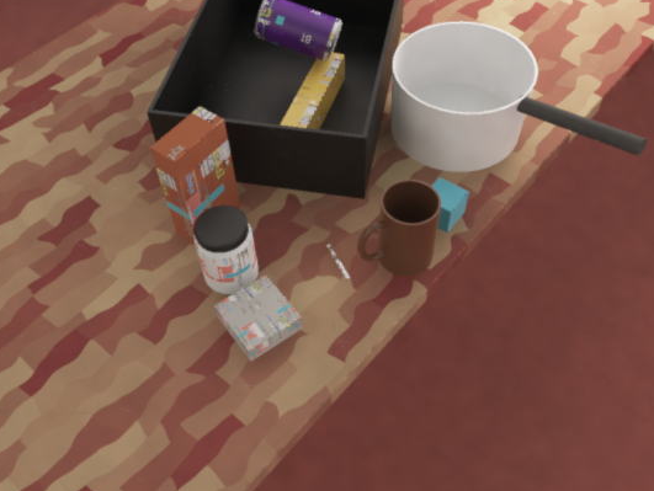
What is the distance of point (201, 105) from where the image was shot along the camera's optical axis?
112.2 cm

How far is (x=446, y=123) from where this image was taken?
3.129ft

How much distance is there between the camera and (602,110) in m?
2.192

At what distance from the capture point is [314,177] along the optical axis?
984mm

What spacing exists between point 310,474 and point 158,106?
916 mm

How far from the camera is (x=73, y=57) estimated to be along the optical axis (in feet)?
3.969

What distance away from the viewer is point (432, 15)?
125.2 centimetres

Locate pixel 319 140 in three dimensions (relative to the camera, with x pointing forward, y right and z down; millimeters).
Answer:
(923, -10, -138)

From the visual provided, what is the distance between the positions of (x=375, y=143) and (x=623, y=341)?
3.303 ft

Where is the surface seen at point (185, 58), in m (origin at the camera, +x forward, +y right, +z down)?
(1.038, -0.210, -0.279)

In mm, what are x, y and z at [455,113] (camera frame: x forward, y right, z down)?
(935, 169, -175)

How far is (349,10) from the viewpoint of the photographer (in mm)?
1218

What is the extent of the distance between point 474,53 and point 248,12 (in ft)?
1.403

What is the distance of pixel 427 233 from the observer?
2.805ft

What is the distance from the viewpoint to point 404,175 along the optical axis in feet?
3.362

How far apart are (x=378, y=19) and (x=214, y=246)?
1.971ft
